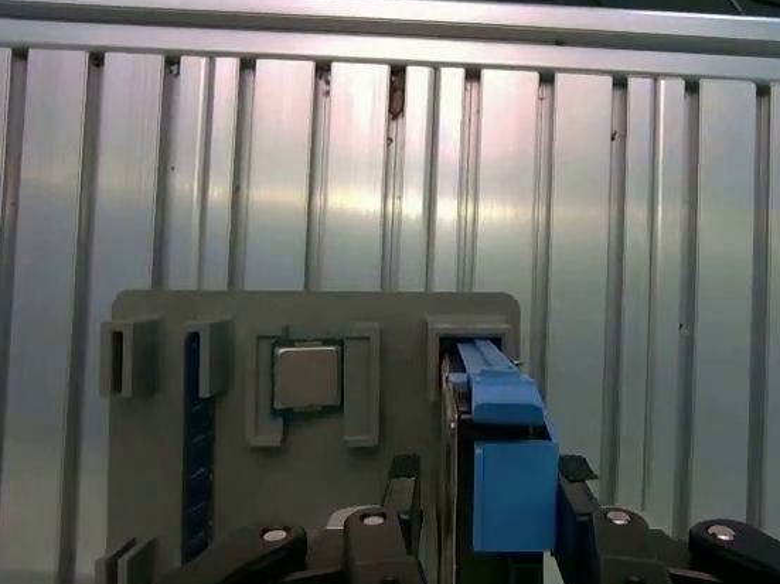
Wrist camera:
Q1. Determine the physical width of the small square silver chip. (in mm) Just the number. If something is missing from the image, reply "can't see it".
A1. 32

